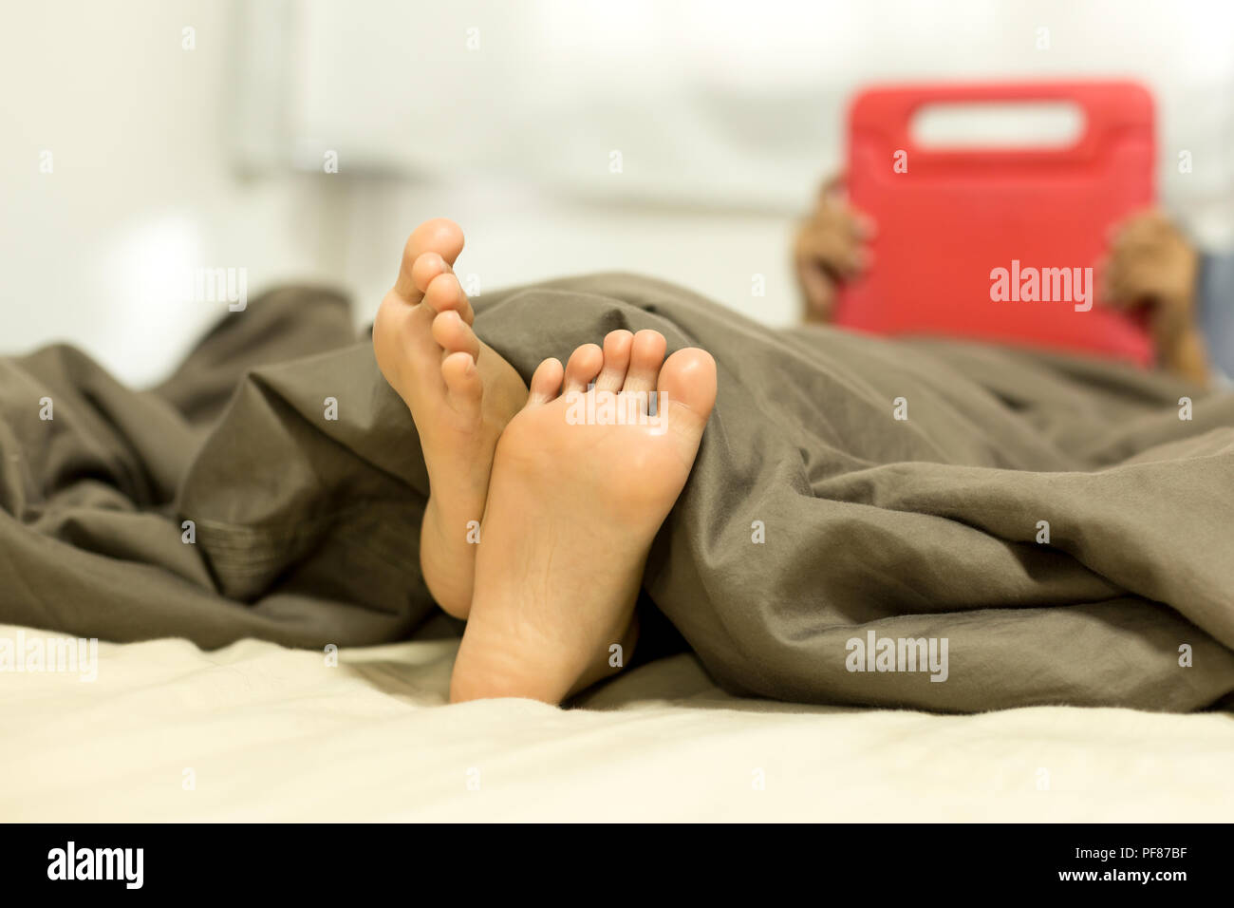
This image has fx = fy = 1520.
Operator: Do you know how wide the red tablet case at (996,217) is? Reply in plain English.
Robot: Roughly 210 millimetres.
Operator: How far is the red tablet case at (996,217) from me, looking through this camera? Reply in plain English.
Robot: Estimated at 1124 millimetres.
